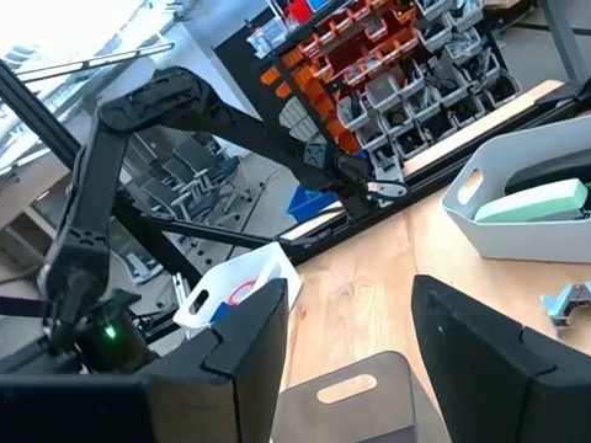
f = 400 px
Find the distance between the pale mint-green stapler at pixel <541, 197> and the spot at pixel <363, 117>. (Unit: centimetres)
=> 194.2
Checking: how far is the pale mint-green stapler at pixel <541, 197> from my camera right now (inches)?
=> 15.2
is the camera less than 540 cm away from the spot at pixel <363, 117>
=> yes
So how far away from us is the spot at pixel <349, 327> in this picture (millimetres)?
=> 506
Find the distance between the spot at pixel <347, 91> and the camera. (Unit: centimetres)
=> 229.8
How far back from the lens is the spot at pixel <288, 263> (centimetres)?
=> 65.2
